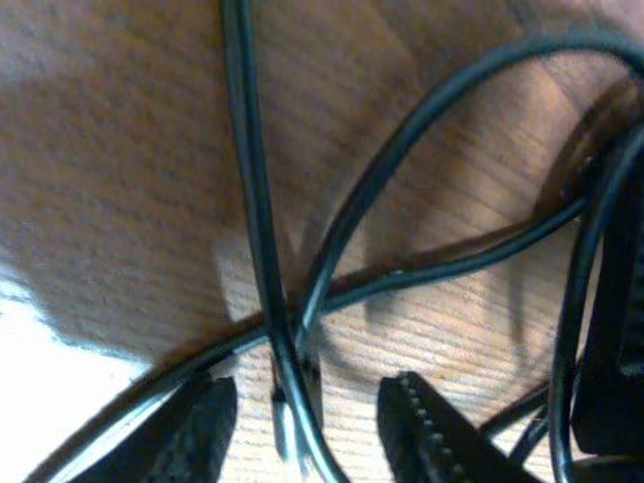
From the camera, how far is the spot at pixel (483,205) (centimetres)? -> 10.9
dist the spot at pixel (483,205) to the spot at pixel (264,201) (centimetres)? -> 5.7
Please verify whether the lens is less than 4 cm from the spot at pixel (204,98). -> No.
